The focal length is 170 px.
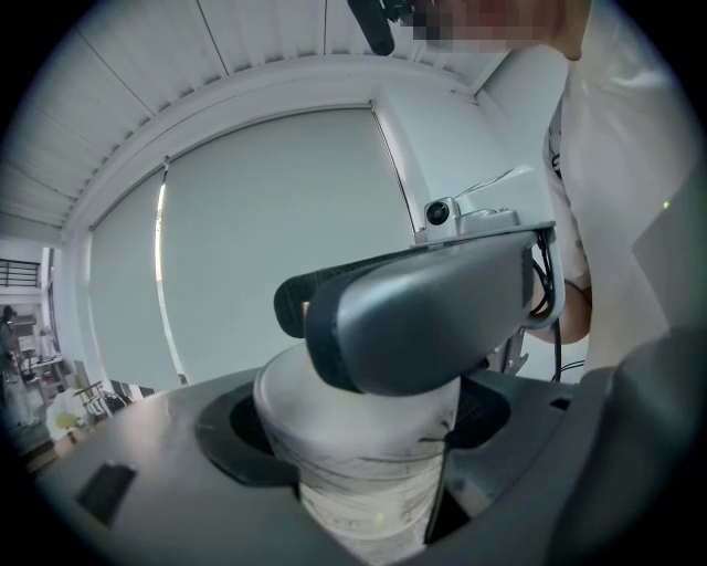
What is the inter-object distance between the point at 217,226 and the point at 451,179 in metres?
1.378

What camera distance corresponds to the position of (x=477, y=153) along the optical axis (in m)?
0.649

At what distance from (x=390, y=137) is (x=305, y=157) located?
60.6 centimetres

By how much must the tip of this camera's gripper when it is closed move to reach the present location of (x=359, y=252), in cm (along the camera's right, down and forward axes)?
(1.6, -21.2, 83.8)

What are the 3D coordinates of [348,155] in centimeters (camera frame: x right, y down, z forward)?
(-4.5, -82.4, 94.9)

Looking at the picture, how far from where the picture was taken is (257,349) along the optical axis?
2.747 feet

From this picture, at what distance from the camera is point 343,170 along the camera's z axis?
3.090ft

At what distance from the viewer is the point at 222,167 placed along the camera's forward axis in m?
0.817

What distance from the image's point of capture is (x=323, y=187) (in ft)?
3.023

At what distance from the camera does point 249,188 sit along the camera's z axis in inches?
33.48

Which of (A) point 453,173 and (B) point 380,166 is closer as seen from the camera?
(A) point 453,173

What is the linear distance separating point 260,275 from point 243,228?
0.305 metres

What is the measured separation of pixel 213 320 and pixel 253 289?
13.31 inches

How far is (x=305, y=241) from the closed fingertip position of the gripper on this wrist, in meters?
0.880

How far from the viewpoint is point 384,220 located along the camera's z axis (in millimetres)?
973

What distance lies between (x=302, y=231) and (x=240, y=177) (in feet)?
1.901

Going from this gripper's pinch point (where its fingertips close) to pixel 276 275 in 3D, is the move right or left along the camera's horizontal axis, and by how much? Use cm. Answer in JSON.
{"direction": "left", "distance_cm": 44.0}

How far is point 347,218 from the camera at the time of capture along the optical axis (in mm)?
939

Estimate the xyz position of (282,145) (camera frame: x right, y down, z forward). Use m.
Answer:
(-0.483, -0.893, 0.874)

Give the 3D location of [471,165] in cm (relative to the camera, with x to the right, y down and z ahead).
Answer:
(61.4, -61.0, 67.5)

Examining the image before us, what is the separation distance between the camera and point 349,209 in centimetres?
94.2

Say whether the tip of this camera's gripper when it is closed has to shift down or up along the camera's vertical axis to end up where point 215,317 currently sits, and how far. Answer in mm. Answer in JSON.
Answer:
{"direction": "down", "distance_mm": 171}

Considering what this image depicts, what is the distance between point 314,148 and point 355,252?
75.6cm
